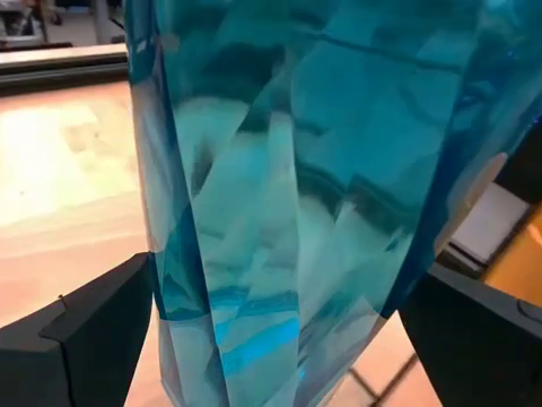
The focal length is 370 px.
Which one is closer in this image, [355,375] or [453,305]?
[453,305]

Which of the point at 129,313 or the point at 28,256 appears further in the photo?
the point at 28,256

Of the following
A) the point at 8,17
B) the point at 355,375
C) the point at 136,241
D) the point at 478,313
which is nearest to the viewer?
the point at 478,313

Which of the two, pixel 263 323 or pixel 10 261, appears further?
pixel 10 261

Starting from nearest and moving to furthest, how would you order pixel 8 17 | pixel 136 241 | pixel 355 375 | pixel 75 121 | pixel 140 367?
pixel 140 367
pixel 355 375
pixel 136 241
pixel 75 121
pixel 8 17

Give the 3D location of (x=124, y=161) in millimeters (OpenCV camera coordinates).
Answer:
(-154, -45, 373)

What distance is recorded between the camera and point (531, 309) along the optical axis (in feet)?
0.243

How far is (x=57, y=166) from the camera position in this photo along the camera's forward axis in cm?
34.6

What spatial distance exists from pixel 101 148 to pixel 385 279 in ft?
1.238

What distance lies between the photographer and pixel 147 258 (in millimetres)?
97

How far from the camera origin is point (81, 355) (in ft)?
0.203

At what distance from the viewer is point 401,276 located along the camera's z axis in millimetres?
80

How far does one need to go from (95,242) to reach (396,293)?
0.193m

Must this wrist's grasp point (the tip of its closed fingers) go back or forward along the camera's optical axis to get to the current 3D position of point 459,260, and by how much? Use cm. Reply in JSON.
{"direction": "forward", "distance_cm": 20.3}

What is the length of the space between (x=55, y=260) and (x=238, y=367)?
16.6 cm

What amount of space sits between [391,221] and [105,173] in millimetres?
337

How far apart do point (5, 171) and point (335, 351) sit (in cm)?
36.7

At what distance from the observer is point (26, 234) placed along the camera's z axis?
0.214 m

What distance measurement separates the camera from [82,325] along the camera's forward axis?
0.062 m

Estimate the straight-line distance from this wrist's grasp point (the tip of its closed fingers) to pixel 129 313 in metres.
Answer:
0.044

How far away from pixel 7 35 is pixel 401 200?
2.164 metres

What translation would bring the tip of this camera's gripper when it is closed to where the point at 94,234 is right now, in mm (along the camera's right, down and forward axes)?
(-113, 1, 114)

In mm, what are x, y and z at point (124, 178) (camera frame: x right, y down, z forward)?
(-145, -25, 349)

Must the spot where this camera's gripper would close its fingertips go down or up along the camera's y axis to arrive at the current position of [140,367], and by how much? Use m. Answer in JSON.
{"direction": "down", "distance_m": 0.057}

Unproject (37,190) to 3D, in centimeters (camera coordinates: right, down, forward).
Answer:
(-21.2, -1.2, 31.3)

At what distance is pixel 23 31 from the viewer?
164.6 cm

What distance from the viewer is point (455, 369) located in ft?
0.268
